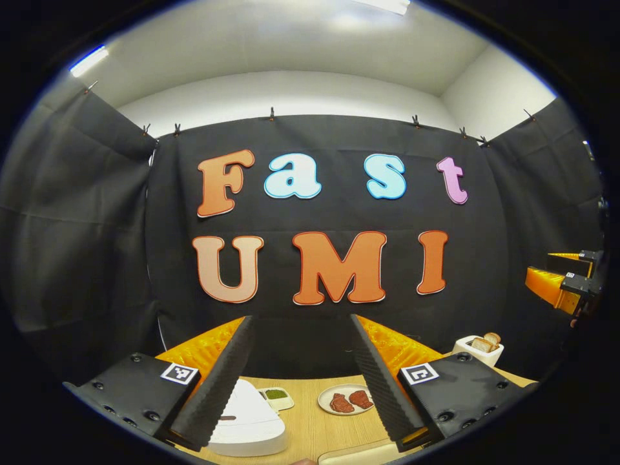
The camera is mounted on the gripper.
In camera coordinates, the spot at pixel (173, 324) has a depth of 76.8 cm.
Along the camera's viewing axis, the spot at pixel (232, 271) is 77.2 cm out.
The photo places the spot at pixel (260, 139) at a depth of 85.5 cm.
